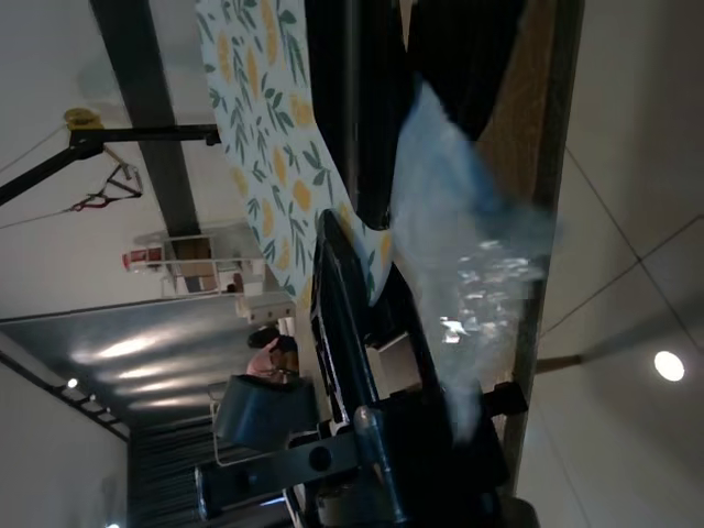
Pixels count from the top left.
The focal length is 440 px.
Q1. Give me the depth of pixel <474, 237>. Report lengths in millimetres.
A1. 82

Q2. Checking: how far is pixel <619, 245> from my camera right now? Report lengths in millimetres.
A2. 942

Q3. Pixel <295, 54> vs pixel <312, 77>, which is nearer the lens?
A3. pixel <312, 77>

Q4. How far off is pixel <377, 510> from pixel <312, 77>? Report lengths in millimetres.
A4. 80

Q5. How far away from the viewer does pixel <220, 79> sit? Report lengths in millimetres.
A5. 181

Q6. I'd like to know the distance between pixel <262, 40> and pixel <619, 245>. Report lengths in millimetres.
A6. 1010

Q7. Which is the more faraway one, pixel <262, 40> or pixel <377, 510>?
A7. pixel <262, 40>

